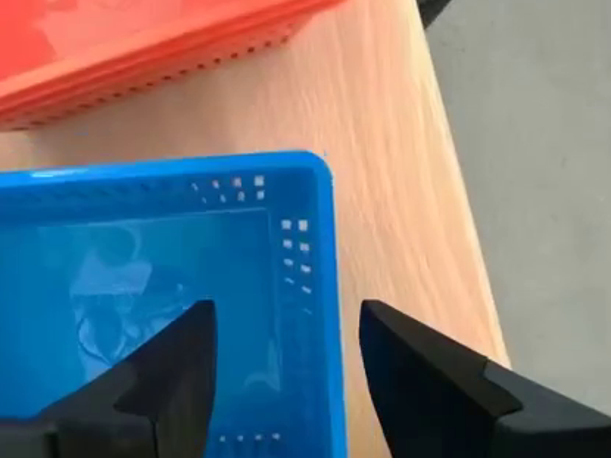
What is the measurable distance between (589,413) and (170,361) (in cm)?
5.7

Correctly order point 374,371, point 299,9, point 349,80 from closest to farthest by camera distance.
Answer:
point 374,371 → point 299,9 → point 349,80

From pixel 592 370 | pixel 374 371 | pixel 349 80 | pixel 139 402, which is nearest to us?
pixel 139 402

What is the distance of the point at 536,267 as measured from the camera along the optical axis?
1208mm

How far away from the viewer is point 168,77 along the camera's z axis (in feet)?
0.618

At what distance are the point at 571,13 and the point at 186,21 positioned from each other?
4.373ft

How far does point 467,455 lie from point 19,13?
0.221m

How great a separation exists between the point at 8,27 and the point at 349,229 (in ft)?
0.549

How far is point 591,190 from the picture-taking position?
121.9cm

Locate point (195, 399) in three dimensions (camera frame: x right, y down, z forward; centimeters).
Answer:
(-1.8, 2.8, 7.7)

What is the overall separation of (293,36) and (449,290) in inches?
5.04

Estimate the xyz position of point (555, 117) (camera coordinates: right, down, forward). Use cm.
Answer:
(58.5, -26.3, 120.8)

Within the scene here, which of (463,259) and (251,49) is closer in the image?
(251,49)

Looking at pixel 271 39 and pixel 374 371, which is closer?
pixel 374 371

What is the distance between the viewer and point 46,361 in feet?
0.598

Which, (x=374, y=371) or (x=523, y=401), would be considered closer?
(x=523, y=401)

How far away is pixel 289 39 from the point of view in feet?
0.671

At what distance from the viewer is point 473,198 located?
118.8 centimetres

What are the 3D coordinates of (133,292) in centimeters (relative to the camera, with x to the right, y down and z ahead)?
(-6.9, 2.5, 18.6)

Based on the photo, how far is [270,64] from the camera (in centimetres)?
20.6

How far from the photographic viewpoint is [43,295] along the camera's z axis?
18.2 centimetres

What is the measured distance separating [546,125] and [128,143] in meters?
1.209

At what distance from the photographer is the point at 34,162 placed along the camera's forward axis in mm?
198
